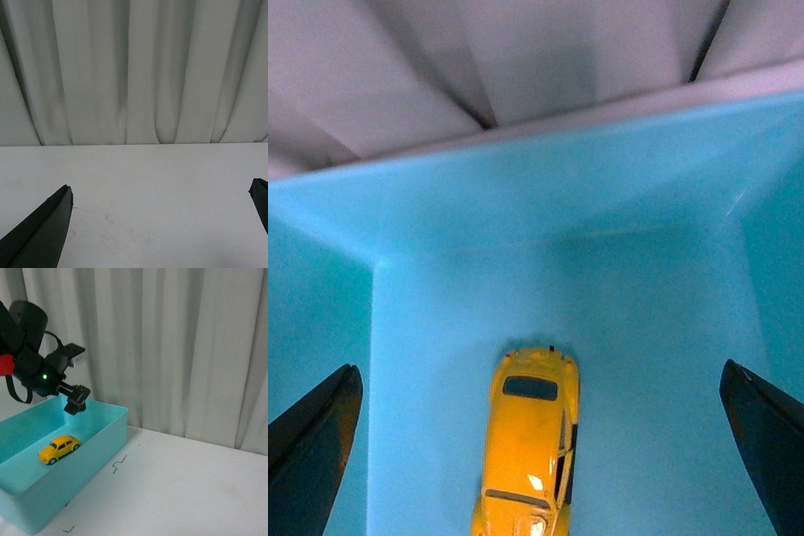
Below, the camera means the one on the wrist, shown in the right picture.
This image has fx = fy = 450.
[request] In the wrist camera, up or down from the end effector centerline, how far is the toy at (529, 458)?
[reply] Moving 104 mm down aligns it.
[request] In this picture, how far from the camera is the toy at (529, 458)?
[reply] The toy at (529, 458) sits about 201 mm away.
